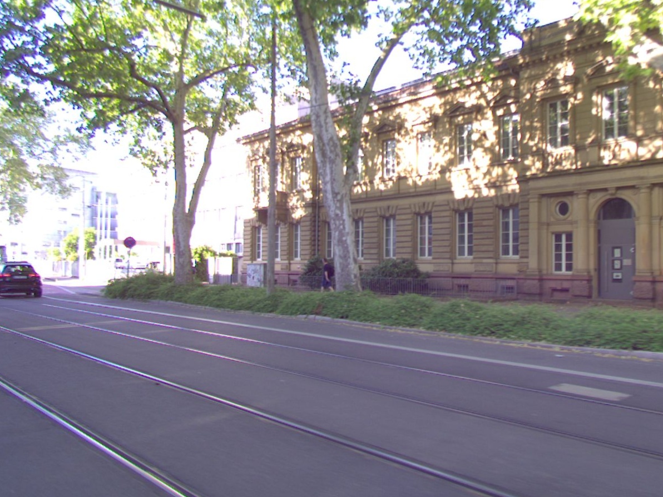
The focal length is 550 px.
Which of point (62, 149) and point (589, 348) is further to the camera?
point (62, 149)

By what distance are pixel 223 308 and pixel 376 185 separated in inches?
536

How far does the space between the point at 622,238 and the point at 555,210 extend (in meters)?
2.94

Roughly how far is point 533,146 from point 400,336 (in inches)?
554

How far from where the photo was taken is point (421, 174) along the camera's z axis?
92.5ft

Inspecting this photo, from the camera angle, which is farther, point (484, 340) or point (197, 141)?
point (197, 141)

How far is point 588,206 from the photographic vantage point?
20665 mm

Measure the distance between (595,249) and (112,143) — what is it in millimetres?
23892

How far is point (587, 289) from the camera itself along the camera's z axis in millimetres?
20321

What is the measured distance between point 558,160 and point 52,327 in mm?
18503

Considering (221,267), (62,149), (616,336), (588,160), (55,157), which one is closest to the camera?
(616,336)

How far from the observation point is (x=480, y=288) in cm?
2513

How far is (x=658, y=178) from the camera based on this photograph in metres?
18.6

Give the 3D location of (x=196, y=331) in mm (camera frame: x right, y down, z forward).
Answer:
(-2923, 1784, 12606)

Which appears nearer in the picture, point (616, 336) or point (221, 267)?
point (616, 336)

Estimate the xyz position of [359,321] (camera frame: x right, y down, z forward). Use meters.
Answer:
(0.78, 1.86, 14.62)

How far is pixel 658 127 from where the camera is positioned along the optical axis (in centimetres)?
1872

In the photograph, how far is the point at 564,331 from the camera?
10.6m

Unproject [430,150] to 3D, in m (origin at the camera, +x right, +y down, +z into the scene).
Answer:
(5.07, -4.82, 27.73)

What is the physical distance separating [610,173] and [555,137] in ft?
10.5

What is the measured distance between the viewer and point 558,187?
2149 cm

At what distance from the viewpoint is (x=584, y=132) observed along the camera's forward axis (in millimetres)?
21068

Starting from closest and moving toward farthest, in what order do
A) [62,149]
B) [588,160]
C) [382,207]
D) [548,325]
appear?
[548,325] < [588,160] < [382,207] < [62,149]
